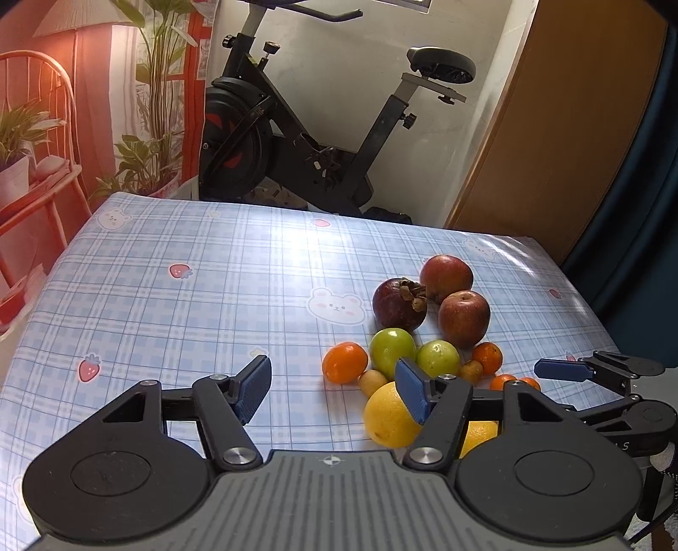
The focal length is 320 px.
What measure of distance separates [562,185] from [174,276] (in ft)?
2.47

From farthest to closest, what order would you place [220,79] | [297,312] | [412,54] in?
1. [220,79]
2. [412,54]
3. [297,312]

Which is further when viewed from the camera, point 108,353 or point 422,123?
point 422,123

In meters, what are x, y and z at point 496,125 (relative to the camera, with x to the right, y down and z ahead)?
(0.338, -0.333, 0.527)

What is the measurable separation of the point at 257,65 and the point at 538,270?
1.03 meters

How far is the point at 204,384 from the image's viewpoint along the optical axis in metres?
0.09

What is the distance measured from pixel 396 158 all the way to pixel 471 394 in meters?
1.32

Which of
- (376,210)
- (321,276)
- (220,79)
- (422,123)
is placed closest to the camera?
(321,276)

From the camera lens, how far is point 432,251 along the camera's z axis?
0.49 metres

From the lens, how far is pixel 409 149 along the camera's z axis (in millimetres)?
1207

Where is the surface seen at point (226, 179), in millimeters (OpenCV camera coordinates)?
(-416, -425, 1153)

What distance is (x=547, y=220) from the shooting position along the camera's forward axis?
1.983ft

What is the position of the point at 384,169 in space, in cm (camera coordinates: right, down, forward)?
(22.4, -50.8, 129.6)

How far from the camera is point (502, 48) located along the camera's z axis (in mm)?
645

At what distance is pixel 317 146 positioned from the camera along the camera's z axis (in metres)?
0.88

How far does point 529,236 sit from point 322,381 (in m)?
0.63

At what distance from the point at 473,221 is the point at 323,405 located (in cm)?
58.7

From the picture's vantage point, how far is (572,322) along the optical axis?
0.44m

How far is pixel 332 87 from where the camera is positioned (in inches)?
43.66

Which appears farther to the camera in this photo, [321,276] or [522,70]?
[522,70]

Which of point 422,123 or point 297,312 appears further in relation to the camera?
point 422,123

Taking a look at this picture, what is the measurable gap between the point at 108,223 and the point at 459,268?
492mm

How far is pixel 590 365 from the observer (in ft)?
0.68
